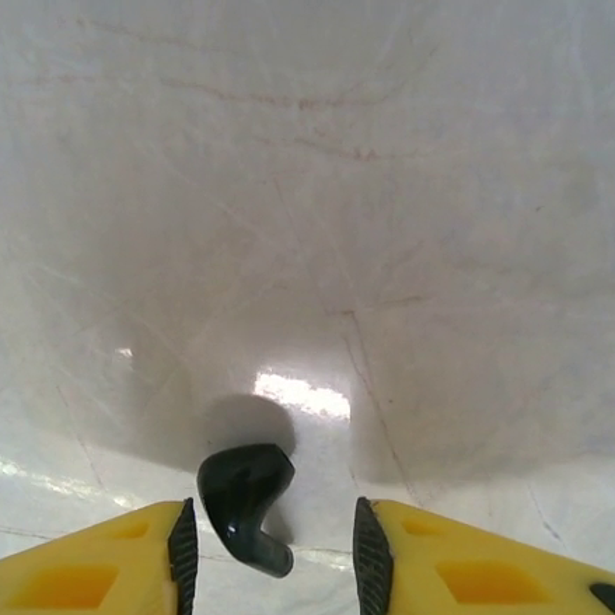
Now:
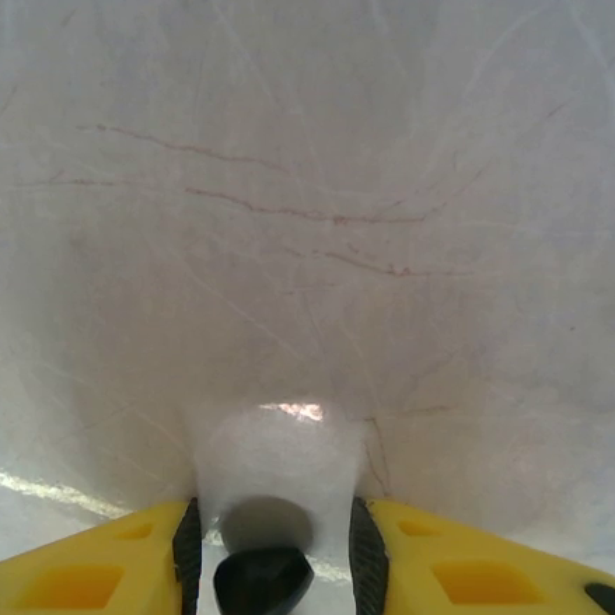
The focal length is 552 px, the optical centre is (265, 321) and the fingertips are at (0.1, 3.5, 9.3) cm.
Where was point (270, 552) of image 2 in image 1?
[255, 449]
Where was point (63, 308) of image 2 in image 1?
[55, 208]
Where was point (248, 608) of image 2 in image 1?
[235, 502]
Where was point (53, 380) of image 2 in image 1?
[50, 282]
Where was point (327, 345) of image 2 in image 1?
[302, 235]
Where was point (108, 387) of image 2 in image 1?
[100, 287]
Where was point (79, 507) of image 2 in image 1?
[78, 413]
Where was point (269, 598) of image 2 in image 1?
[255, 493]
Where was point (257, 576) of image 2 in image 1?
[241, 467]
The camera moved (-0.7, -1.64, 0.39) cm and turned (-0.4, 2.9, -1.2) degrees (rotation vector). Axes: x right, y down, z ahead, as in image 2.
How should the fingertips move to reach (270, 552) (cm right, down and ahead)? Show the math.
In image 1: (255, 449)
Lens distortion: small
Corrected for the turn = (255, 449) rotated by (0.4, -2.9, 1.2) degrees = (224, 445)
Shift in y = 445 - 552 = -107 px
Pixels from centre = 445 - 321 = 124 px
Depth = (focal length · move down - pixels from centre · move ahead) / shift = (552 · (-1.64) - 124 · 0.39) / (-107) = (-905.28 - 48.36) / (-107) = -953.64 / (-107) = 8.9 cm
Right of the camera = (x - centre x) · depth / focal length = (270 - 265) · 8.9 / 552 = 0.1 cm
Down from the camera = (y - centre y) · depth / focal length = (552 - 321) · 8.9 / 552 = 3.7 cm
Offset = (right, down, depth) - fingertips = (0.1, 3.7, 8.9) - (0.1, 3.5, 9.3) = (0.0, 0.2, -0.4) cm
Would closing now pinch that exact spot? yes
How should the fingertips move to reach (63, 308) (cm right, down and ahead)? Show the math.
In image 1: (55, 208)
Lens distortion: small
Corrected for the turn = (55, 208) rotated by (0.4, -2.9, 1.2) degrees = (25, 197)
Shift in y = 197 - 308 = -111 px
Pixels from centre = 197 - 321 = -124 px
Depth = (focal length · move down - pixels from centre · move ahead) / shift = (552 · (-1.64) - (-124) · 0.39) / (-111) = (-905.28 - (-48.36)) / (-111) = -856.92 / (-111) = 7.7 cm
Right of the camera = (x - centre x) · depth / focal length = (63 - 265) · 7.7 / 552 = -2.8 cm
Down from the camera = (y - centre y) · depth / focal length = (308 - 321) · 7.7 / 552 = -0.2 cm
Offset = (right, down, depth) - fingertips = (-2.8, -0.2, 7.7) - (0.1, 3.5, 9.3) = (-2.9, -3.7, -1.6) cm
Would closing now pinch that exact spot? no
